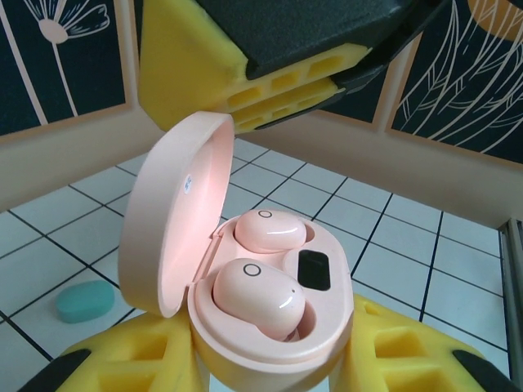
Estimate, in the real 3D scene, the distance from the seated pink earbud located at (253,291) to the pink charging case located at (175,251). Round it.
around 1 in
